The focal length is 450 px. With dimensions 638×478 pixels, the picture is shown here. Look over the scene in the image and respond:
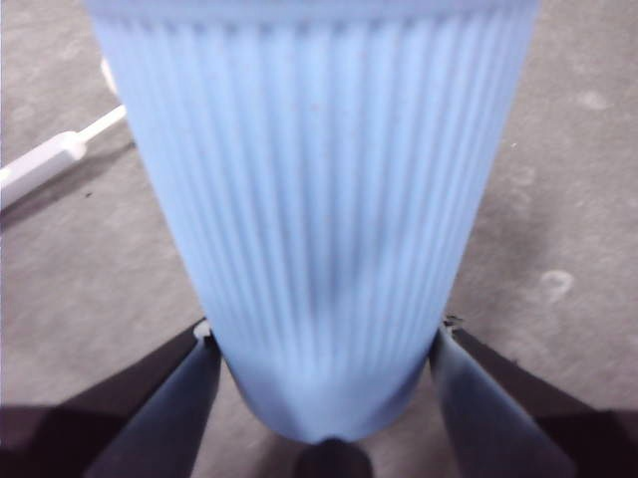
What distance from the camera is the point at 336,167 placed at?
0.198 feet

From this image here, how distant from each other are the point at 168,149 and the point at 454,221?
4.7cm

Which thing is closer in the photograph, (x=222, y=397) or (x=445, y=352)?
(x=445, y=352)

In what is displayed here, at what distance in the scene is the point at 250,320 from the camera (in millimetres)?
86

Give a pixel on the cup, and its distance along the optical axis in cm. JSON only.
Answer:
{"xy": [319, 190], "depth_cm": 6.3}

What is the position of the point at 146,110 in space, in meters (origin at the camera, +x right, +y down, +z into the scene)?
(-0.025, -0.018, 0.063)

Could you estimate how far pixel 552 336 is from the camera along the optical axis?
6.85 inches

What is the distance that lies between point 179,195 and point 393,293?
0.04m

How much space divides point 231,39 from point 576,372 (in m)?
0.17

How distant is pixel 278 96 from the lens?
0.05 meters

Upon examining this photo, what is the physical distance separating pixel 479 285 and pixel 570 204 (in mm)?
69

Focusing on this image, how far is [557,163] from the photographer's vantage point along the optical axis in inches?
9.24

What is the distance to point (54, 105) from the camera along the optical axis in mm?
286

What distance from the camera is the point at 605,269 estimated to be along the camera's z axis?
0.19 m

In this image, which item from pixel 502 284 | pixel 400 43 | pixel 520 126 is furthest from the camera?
pixel 520 126

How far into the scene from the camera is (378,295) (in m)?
0.08

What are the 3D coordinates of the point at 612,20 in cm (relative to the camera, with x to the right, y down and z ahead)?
(21.0, -16.0, 32.9)
